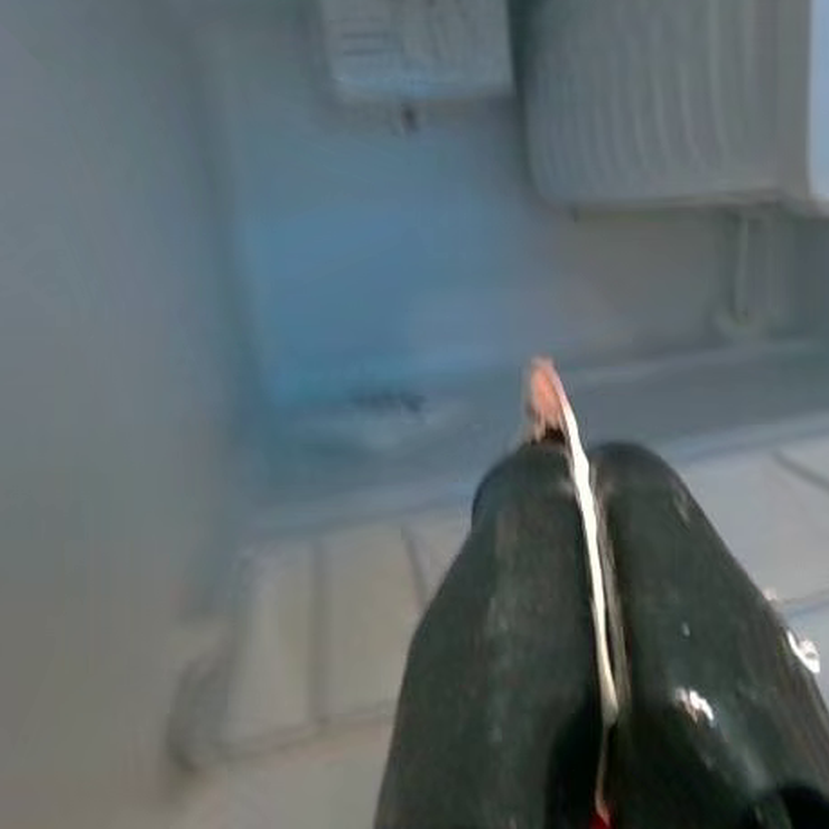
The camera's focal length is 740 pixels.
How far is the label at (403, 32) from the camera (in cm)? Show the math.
Physical size ~ 7.8 cm
Edges: (325, 38), (507, 25)
Size in pixels = sqrt((507 - 325)**2 + (38 - 25)**2) = 182 px
Distance from the camera = focal length * physical size / size in pixels = 740 * 7.8 / 182 = 31.7 cm
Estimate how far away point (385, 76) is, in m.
0.32
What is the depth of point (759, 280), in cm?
42.9
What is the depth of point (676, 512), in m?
0.07
